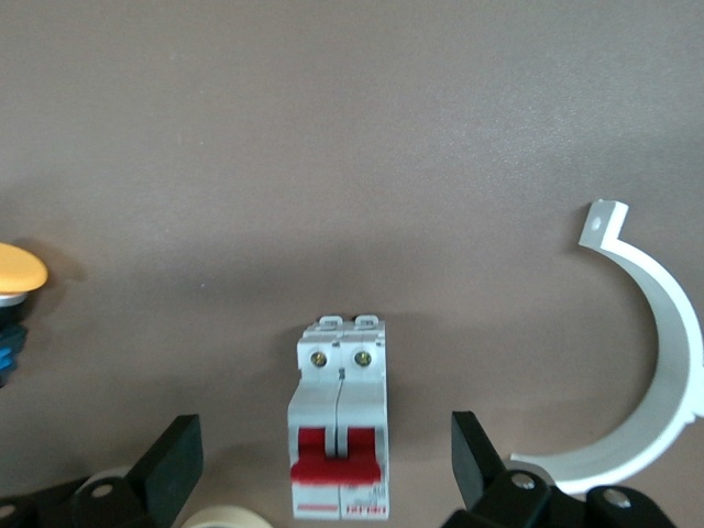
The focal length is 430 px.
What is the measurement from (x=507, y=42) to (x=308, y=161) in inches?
4.13

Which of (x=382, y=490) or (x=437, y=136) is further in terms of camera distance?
(x=437, y=136)

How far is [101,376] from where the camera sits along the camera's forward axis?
22.7cm

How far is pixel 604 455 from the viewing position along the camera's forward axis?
0.659ft

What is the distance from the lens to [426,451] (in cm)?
22.0

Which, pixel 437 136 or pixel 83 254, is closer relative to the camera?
pixel 437 136

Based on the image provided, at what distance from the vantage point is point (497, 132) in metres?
0.196

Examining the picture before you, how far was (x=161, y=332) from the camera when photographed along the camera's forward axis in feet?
0.727

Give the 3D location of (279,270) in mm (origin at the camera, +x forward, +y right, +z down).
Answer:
(212, -37, 2)

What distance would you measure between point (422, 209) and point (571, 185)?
69 mm

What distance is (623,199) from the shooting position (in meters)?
0.196

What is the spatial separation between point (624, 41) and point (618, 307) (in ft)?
0.396

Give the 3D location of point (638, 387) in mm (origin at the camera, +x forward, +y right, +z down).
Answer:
(206, 139, 60)

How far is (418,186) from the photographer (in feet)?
0.662

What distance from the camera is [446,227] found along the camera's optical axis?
0.203 meters

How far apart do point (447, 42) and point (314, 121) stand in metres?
0.070

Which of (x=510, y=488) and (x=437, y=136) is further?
(x=437, y=136)
